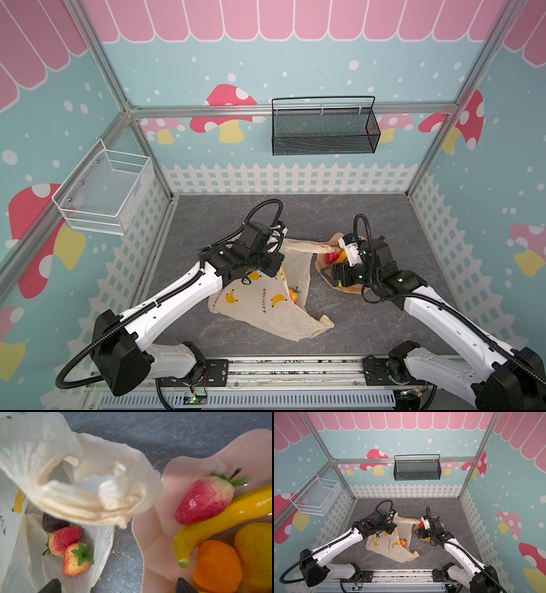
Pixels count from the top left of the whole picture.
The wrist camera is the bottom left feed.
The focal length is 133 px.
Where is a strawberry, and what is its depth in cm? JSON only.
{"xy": [202, 501], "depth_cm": 16.7}
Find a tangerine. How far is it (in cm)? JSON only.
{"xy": [217, 567], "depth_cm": 15.2}
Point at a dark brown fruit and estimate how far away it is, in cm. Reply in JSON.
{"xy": [52, 524], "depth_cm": 28.8}
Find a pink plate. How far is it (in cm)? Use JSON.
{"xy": [153, 543], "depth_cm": 20.1}
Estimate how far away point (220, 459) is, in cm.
19.4
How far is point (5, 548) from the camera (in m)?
0.18
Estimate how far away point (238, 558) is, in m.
0.15
